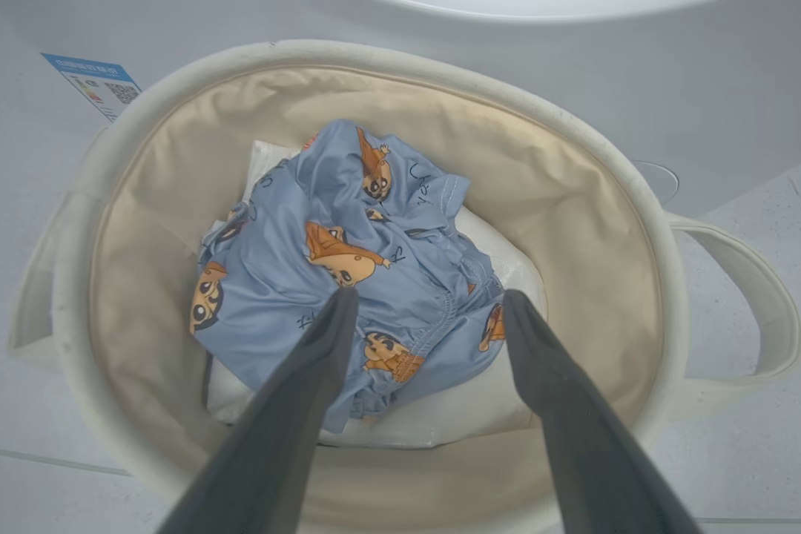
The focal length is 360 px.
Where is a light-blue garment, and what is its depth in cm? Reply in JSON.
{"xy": [342, 223], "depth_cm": 21.1}
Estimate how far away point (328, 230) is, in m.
0.208
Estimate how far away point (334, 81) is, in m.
0.238
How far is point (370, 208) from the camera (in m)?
0.224
